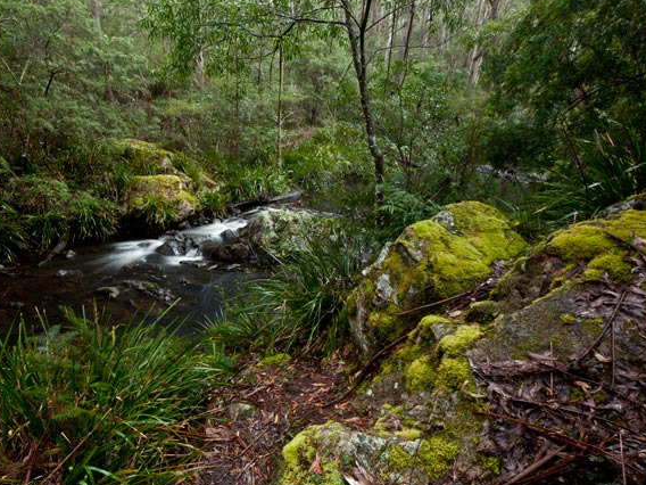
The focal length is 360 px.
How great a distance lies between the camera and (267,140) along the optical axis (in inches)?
614

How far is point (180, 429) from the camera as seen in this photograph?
2478mm

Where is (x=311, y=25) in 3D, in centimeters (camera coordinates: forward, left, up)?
(579, 22, 349)

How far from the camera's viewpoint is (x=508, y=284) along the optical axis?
8.24 ft

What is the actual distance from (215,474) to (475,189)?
187 inches

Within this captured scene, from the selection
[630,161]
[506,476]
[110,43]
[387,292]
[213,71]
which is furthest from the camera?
[110,43]

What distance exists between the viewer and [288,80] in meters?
20.8

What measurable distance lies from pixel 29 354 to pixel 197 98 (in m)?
13.8

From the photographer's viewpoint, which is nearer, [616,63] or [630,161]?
[630,161]

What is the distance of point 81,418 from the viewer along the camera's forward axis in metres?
1.97

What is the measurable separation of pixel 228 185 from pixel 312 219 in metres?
7.28

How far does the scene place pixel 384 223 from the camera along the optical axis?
5.13m

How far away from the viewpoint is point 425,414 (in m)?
1.85

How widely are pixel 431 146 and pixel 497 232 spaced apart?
7.30 feet

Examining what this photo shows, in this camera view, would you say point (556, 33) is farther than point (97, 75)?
No

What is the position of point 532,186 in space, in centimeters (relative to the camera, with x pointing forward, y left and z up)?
(567, -308, 85)

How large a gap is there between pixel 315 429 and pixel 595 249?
6.31 ft

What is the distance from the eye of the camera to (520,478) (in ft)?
4.45

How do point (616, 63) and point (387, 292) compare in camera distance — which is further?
point (616, 63)

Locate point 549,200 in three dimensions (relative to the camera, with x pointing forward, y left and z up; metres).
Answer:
(4.15, -2.43, 0.46)

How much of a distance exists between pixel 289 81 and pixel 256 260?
51.4ft

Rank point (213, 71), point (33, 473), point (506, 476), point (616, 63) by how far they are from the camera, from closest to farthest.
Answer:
point (506, 476), point (33, 473), point (616, 63), point (213, 71)

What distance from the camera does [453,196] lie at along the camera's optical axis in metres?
5.24
